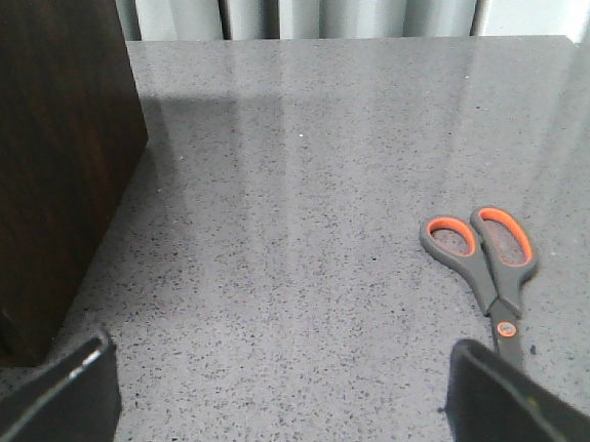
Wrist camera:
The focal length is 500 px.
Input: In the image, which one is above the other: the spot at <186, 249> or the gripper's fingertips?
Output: the spot at <186, 249>
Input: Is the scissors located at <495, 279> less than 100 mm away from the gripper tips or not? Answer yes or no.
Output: no
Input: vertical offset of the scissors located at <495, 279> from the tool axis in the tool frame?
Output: 76 mm down
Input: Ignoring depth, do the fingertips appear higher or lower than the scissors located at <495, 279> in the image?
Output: lower
